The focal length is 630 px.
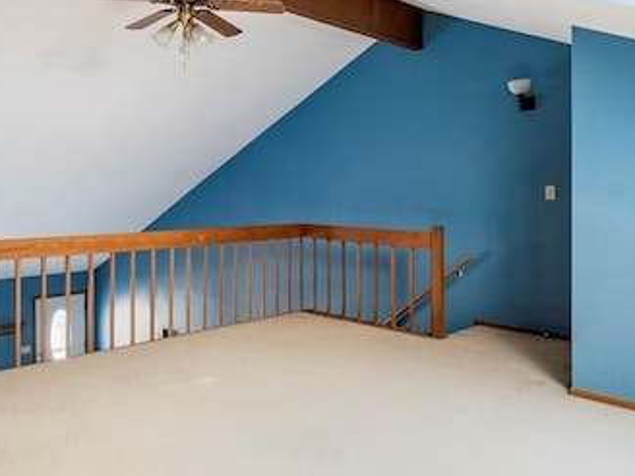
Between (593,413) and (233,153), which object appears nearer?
(593,413)

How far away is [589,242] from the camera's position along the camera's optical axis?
3.58 metres

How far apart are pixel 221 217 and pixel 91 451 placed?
5.55 metres

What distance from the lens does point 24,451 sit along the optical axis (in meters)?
2.49

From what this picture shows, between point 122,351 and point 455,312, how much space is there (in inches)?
120

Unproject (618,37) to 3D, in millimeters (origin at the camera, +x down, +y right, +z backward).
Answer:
(-1027, 1512, -3408)

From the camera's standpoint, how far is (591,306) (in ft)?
11.8

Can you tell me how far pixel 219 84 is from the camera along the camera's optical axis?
5.98m

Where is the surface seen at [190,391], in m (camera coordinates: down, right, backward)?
(0.81, -0.68, -3.33)

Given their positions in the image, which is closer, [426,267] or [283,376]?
[283,376]

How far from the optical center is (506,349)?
4.57 m

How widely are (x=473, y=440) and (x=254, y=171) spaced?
513 centimetres

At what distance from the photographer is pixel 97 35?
15.2 feet

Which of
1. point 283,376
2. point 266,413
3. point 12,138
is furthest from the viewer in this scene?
point 12,138

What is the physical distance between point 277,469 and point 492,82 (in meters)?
4.07

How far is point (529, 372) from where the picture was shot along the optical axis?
4034 mm

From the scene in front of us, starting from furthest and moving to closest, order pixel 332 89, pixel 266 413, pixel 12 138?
pixel 332 89, pixel 12 138, pixel 266 413

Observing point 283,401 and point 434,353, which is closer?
point 283,401

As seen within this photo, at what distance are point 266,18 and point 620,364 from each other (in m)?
3.64

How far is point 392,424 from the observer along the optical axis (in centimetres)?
302

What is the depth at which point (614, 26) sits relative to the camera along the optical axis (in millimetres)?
3209

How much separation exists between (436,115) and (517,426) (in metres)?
3.42

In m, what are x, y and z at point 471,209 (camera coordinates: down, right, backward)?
(-0.25, 1.31, -5.72)
